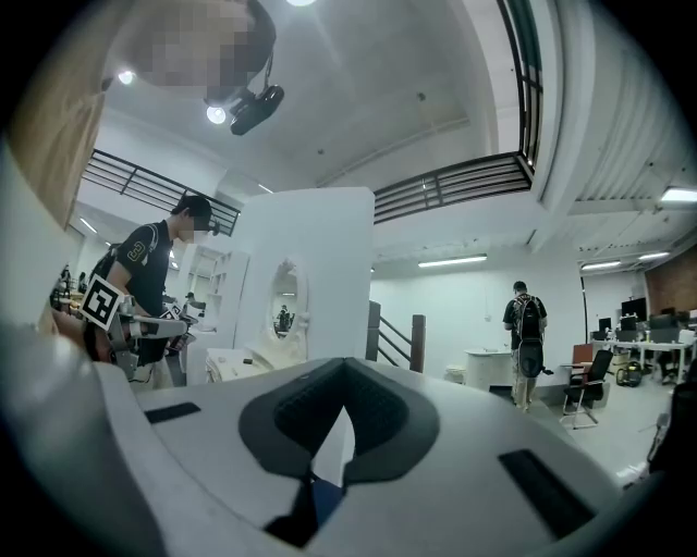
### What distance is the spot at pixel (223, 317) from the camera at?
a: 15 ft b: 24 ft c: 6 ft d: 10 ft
c

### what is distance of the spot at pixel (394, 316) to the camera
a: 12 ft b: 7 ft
a

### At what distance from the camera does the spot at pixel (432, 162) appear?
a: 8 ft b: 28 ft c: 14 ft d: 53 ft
c

